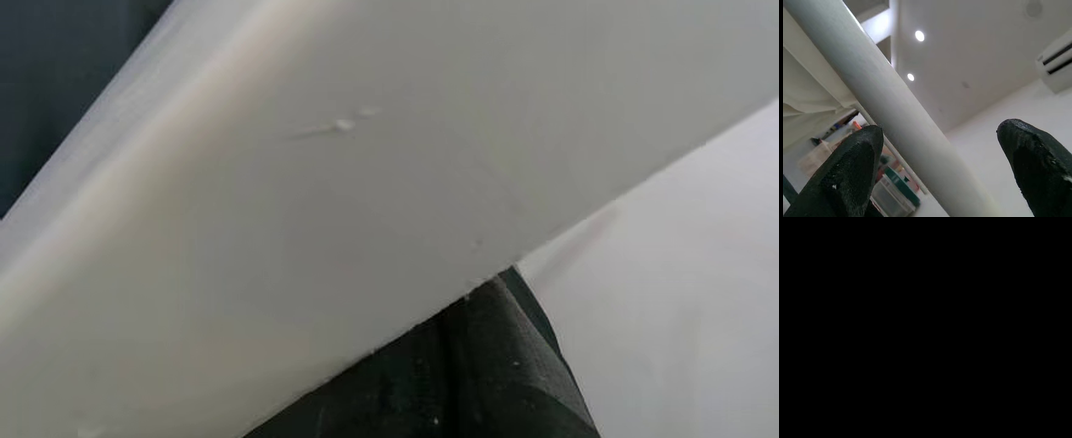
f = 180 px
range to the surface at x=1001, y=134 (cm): 10
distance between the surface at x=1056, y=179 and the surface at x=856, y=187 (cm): 7
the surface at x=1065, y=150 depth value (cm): 7
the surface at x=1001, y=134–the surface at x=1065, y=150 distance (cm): 3
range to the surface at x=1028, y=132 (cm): 7
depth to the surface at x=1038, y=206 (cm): 7
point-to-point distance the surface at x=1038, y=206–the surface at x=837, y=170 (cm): 8
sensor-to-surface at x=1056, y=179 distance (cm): 6
